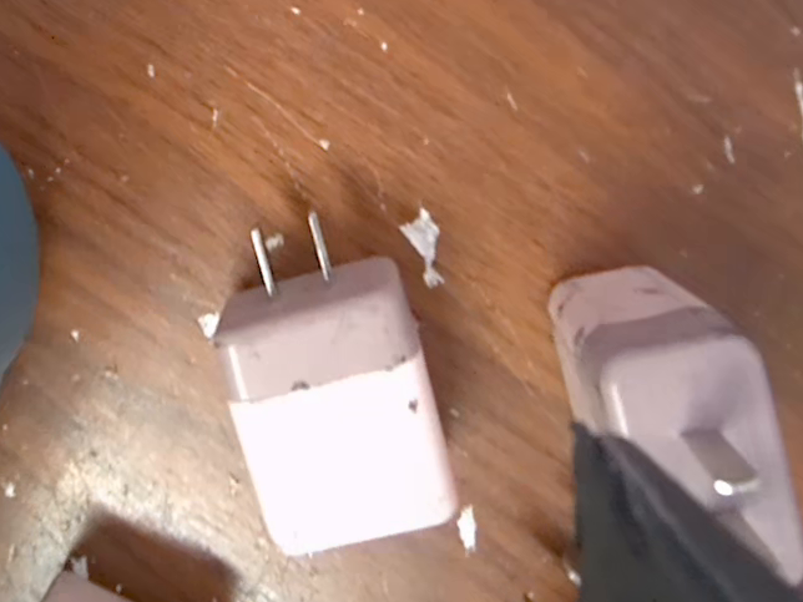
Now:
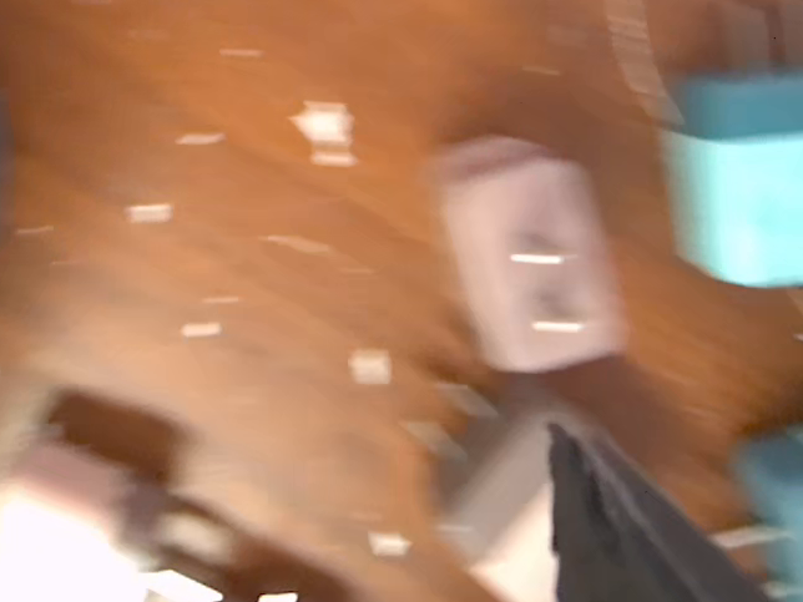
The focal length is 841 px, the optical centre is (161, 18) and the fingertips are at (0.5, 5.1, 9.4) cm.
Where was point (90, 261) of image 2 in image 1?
[138, 374]
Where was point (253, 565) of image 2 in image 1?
out of view
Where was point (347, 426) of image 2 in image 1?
[436, 595]
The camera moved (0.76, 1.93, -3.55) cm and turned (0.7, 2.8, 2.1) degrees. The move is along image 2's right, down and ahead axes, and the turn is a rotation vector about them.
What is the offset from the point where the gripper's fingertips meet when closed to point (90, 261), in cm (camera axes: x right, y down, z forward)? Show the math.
Same point in image 1: (138, 374)
Lens distortion: small
Corrected for the turn = (138, 374) rotated by (-0.7, -2.8, -2.1) degrees = (110, 388)
Parallax in y = 388 - 261 = 127 px
Pixels from centre = 388 - 18 = 370 px
Depth = (focal length * move down - pixels from centre * move ahead) / parallax = (841 * 1.93 - 370 * (-3.55)) / 127 = (1623.13 - (-1313.5)) / 127 = 2936.63 / 127 = 23.1 cm
Right of the camera: about -2.0 cm
Down from the camera: about 6.2 cm
From the fingertips = (right, down, depth) - fingertips = (-2.0, 6.2, 23.1) - (0.5, 5.1, 9.4) = (-2.5, 1.1, 13.7) cm
If I closed now, would that point be between the fingertips? no
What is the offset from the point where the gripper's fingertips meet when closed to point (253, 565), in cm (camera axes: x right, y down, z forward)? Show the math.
Same point in image 1: out of view, so can't triangulate
Estimated depth: about 23.0 cm
Right of the camera: about 2.5 cm
Down from the camera: about 14.0 cm
From the fingertips = (right, down, depth) - fingertips = (2.5, 14.0, 23.0) - (0.5, 5.1, 9.4) = (2.0, 8.9, 13.6) cm
If I closed now, would that point be between the fingertips? no
